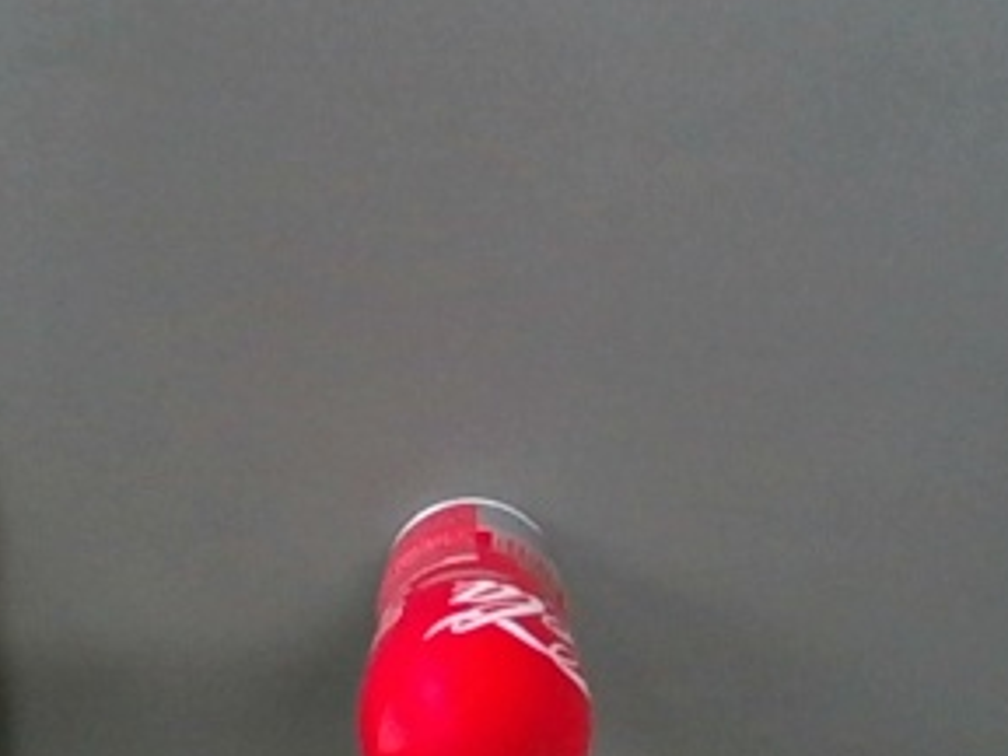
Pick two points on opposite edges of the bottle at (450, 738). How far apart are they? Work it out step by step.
True span ≈ 4.7 cm
Endpoints: (362, 738), (589, 738)
Span in pixels = 589 − 362 = 227 px
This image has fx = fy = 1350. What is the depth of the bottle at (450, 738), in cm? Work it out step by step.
Depth = focal length × true span ÷ span in pixels = 1350 × 4.7 ÷ 227 = 28.0 cm
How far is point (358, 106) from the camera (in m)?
0.374
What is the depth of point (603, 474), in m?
0.396
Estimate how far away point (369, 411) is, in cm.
39.1
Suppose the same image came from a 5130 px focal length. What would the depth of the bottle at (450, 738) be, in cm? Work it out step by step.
Depth = focal length × true span ÷ span in pixels = 5130 × 4.7 ÷ 227 = 106.2 cm
